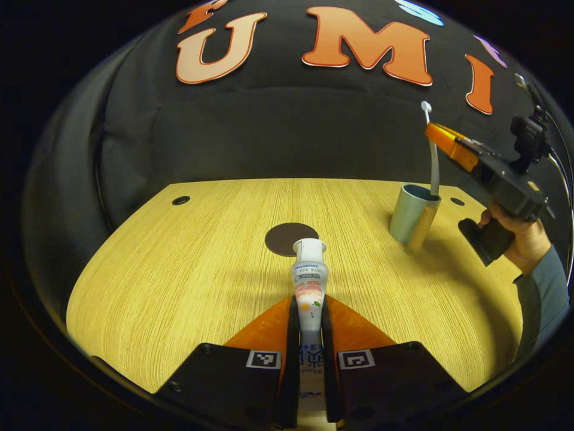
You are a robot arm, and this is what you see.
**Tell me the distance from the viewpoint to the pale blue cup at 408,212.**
about 28.7 centimeters

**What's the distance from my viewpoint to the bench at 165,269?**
about 28.0 centimeters

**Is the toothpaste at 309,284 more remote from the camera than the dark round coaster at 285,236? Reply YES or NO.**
NO

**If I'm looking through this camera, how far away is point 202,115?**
about 49.2 centimeters

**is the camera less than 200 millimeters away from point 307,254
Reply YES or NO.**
YES

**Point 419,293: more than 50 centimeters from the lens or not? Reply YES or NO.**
NO

